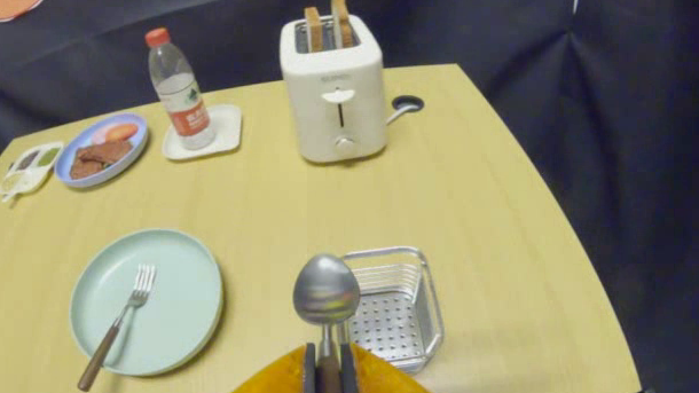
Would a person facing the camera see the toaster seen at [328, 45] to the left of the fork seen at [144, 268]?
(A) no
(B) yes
B
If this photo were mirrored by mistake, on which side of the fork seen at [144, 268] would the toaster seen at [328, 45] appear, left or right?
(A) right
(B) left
B
